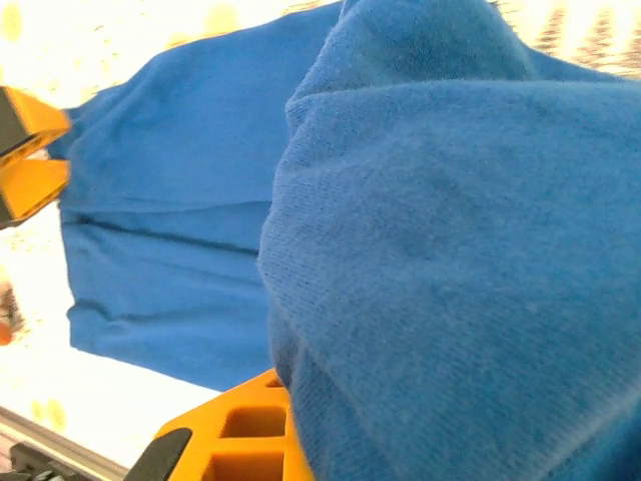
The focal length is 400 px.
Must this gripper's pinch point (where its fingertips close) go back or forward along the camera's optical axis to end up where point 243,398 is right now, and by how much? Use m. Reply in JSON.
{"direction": "back", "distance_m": 0.020}

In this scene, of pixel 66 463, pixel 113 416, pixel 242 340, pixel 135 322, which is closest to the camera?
pixel 242 340

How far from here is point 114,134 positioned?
307 millimetres

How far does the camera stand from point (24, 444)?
0.468 meters

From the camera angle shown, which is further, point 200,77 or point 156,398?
point 156,398

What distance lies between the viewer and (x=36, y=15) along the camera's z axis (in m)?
0.358

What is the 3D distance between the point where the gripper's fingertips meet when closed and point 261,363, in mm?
203

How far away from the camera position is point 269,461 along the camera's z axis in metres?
0.060

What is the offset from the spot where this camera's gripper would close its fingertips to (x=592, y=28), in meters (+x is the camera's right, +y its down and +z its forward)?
(0.120, -0.128, 0.081)

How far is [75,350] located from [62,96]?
246 millimetres

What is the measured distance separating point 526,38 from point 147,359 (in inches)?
13.89

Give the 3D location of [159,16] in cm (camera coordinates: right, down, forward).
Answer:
(-12.0, -16.5, 29.0)

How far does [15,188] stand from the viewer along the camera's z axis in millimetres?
332

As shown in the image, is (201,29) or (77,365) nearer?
(201,29)

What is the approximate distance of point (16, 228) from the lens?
1.377 feet

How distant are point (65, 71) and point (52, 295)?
22.0 centimetres

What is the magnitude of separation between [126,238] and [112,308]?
73 mm

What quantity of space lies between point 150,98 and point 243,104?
84 mm

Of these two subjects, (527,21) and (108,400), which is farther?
(108,400)

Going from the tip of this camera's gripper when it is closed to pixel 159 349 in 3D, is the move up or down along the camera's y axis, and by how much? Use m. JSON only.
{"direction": "down", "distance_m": 0.058}

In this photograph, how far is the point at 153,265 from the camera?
0.317 metres

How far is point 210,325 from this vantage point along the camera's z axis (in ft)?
0.992

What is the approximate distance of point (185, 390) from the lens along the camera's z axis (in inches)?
12.87

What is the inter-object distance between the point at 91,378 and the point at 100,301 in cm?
9.2

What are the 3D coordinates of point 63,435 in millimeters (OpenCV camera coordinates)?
(-282, 214, 427)

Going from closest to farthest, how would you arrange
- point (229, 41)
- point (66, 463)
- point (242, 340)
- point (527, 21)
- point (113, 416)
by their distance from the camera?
point (527, 21)
point (229, 41)
point (242, 340)
point (113, 416)
point (66, 463)

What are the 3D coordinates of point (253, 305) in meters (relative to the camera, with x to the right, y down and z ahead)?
(-0.048, 0.046, 0.279)
